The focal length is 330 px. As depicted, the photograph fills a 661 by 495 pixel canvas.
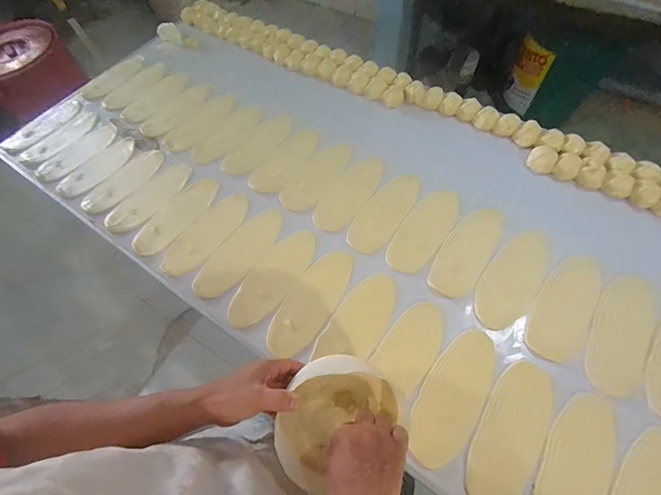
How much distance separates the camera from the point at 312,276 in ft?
2.163

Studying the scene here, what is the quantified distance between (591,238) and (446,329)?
47.2 cm

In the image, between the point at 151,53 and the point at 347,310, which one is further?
the point at 151,53

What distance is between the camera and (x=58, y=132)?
2.994 feet

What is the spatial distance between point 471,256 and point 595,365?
258 millimetres

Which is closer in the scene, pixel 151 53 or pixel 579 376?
pixel 579 376

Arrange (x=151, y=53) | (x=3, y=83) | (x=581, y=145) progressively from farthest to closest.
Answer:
1. (x=3, y=83)
2. (x=151, y=53)
3. (x=581, y=145)

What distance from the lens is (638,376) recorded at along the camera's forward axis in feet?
1.741

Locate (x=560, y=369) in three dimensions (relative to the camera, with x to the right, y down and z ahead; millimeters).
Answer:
(378, 201, 549)

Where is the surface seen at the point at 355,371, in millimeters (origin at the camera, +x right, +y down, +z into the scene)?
(35, 176, 473)

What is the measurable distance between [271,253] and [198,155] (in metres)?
0.349

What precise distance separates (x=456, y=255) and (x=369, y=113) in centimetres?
43.7

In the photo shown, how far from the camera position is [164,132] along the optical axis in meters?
0.889

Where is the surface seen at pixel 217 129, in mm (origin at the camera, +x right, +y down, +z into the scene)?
(-294, -308, 872)

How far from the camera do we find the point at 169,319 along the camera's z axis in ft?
5.246

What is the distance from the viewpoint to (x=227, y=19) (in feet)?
3.479

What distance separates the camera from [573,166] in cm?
72.9

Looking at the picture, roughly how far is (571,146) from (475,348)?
1.705ft

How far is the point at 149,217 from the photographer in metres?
0.755

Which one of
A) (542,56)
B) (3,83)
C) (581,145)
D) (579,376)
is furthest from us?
(3,83)

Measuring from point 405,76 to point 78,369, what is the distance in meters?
1.742

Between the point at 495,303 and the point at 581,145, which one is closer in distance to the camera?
the point at 495,303

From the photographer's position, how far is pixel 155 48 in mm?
1087
